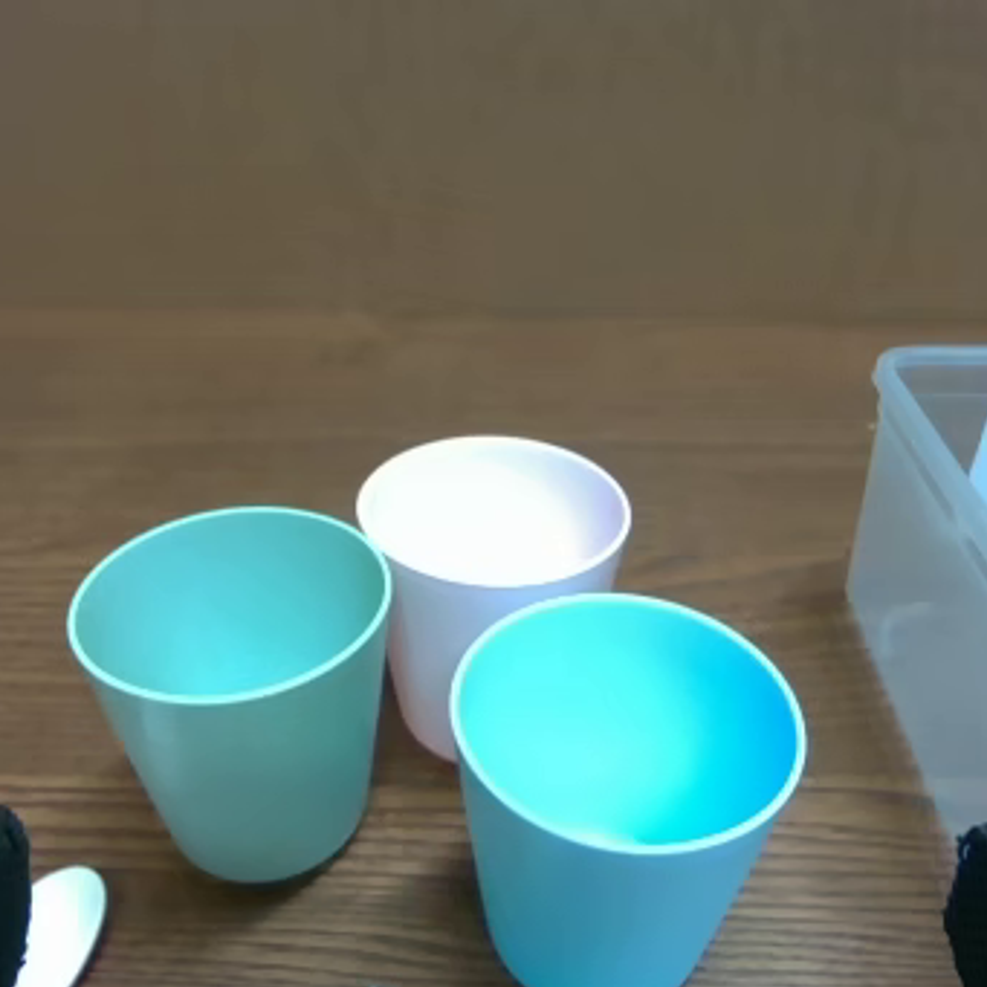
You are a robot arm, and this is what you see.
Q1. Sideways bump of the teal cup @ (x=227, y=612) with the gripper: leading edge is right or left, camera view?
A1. Left

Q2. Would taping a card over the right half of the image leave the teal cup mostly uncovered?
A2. Yes

